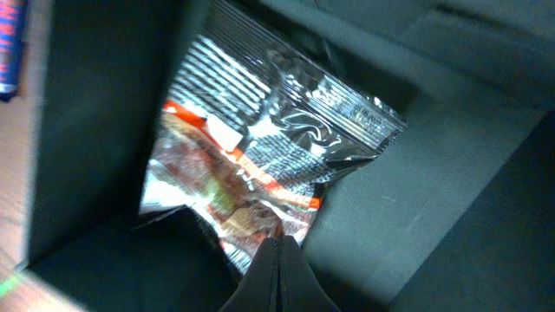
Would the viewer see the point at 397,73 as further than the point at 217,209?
No

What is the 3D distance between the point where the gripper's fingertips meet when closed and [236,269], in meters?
0.091

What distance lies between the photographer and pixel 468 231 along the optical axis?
0.140m

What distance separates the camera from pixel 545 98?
12.8 cm

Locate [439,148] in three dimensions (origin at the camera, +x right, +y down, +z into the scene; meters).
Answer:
(0.086, -0.003, 0.146)

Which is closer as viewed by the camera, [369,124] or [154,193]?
[369,124]

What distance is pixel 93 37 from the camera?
0.121 m

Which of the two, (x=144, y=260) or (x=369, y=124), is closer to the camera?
(x=369, y=124)

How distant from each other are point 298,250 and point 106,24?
0.126 metres

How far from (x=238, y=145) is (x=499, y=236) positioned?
132mm

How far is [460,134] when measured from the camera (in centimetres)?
14.1

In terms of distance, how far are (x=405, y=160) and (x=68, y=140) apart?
0.171 meters

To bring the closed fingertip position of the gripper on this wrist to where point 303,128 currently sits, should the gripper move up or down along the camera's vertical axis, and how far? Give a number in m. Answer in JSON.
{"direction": "up", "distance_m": 0.048}

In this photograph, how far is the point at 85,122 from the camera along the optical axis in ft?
0.455

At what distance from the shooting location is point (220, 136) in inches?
6.50

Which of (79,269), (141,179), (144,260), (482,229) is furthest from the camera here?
(141,179)

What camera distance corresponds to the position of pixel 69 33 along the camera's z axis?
0.364 feet

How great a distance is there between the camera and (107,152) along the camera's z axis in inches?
6.41

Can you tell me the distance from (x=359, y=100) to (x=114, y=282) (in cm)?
16.6

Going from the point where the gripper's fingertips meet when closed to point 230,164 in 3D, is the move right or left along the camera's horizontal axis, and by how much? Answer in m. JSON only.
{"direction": "left", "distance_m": 0.026}

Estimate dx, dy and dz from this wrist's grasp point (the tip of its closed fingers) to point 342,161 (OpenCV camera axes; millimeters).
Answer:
(35, -31, 51)

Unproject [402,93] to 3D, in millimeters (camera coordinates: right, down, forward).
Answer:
(65, -31, 143)

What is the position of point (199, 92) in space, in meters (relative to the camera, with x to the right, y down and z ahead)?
(-0.044, -0.036, 0.163)

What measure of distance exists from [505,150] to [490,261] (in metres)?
0.057

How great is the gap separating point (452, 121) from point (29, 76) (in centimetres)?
29.1

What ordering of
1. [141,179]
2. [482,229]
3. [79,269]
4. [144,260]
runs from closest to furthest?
1. [482,229]
2. [79,269]
3. [144,260]
4. [141,179]

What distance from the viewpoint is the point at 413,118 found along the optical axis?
0.145 m
